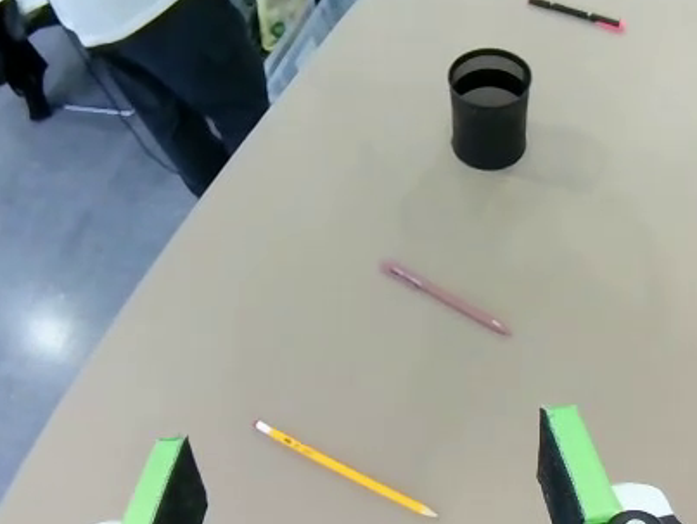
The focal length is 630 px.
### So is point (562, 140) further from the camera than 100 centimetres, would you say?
no

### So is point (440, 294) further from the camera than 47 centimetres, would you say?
yes

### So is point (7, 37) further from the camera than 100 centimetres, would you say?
yes

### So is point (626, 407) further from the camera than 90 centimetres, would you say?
no

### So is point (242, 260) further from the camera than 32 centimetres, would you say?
yes

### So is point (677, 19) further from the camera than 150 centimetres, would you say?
no

